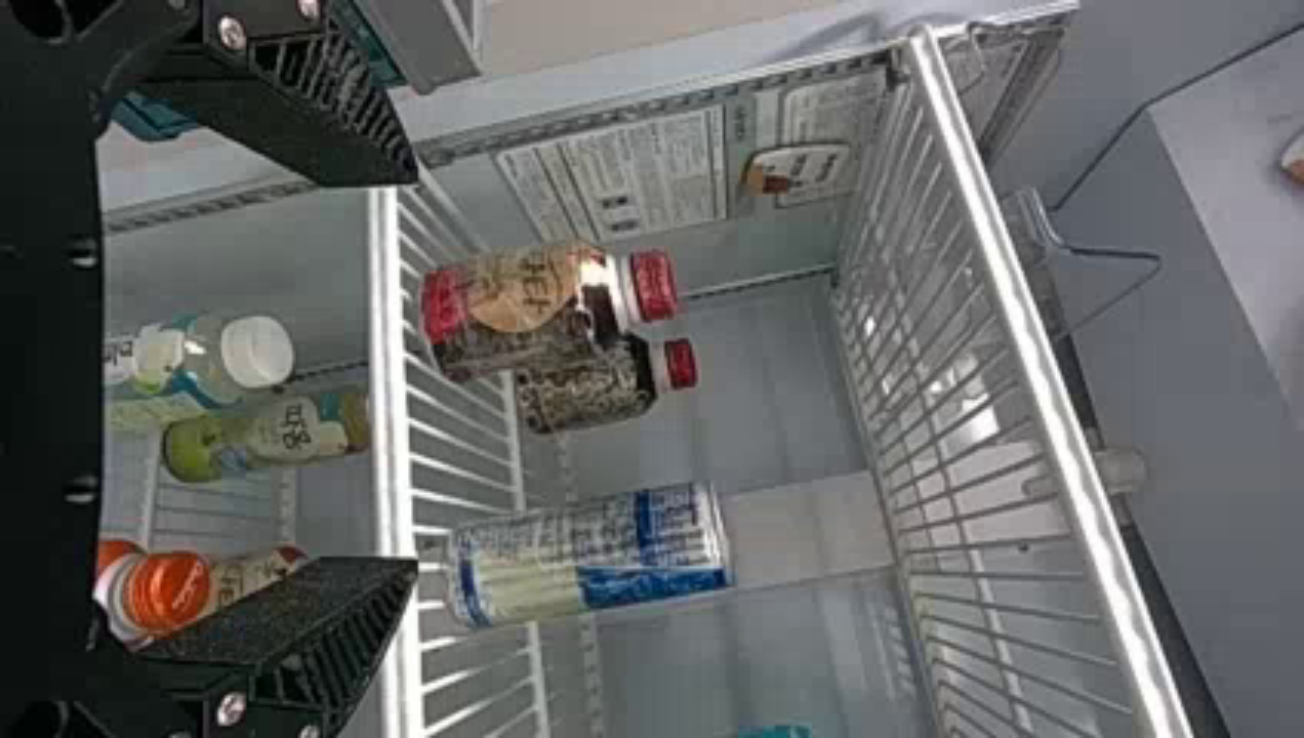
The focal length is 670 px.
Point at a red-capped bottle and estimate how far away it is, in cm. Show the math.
Location: (530, 309)
Endpoints: (422, 327), (671, 286)
Span in pixels = √((671 − 422)² + (327 − 286)²) = 252 px
Real span ≈ 12.6 cm
Distance = focal length × real span ÷ span in pixels = 670 × 12.6 ÷ 252 = 33.5 cm
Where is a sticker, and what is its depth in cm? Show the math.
Location: (616, 182)
Endpoints: (522, 202), (724, 162)
Span in pixels = √((724 − 522)² + (202 − 162)²) = 206 px
Real span ≈ 13.9 cm
Distance = focal length × real span ÷ span in pixels = 670 × 13.9 ÷ 206 = 45.2 cm
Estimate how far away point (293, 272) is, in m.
0.483
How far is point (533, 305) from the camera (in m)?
0.329
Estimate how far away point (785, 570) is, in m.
0.576
